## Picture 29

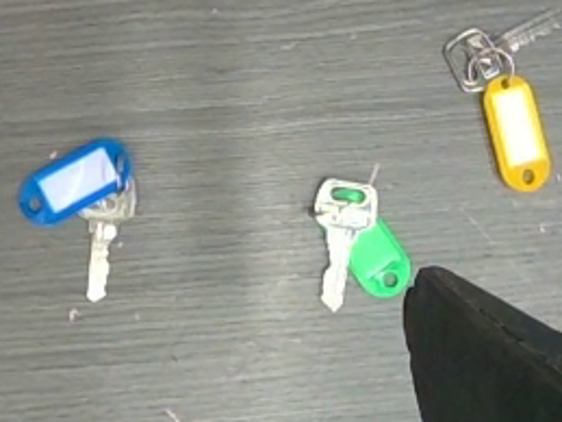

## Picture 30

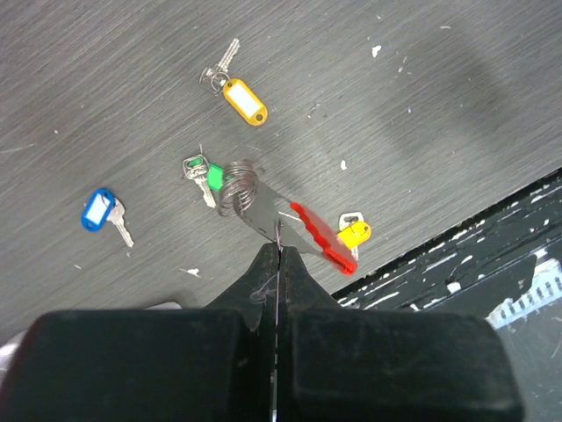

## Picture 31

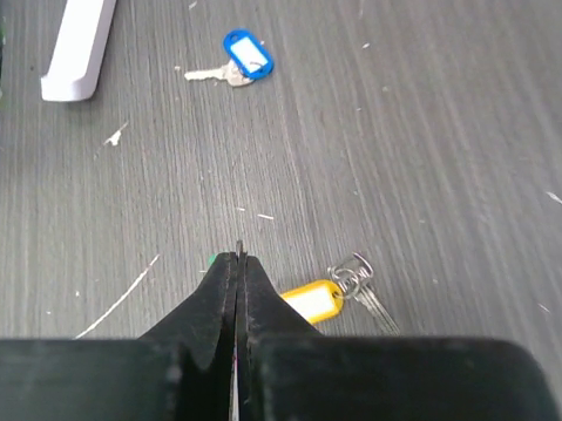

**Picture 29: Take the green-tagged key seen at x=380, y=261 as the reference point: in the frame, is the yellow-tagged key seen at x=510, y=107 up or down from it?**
up

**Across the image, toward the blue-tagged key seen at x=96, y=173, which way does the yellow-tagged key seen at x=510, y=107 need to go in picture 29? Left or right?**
left

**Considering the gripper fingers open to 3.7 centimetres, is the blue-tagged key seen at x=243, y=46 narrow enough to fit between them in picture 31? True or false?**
true

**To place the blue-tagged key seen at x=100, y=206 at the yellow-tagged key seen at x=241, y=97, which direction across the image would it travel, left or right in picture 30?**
right

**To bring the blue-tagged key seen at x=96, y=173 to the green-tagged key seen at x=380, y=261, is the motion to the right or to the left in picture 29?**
right

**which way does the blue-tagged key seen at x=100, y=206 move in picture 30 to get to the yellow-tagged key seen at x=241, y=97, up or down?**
up

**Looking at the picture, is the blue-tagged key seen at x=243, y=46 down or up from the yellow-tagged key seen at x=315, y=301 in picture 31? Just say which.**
up

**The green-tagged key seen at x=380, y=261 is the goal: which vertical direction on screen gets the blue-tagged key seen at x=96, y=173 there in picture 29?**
down

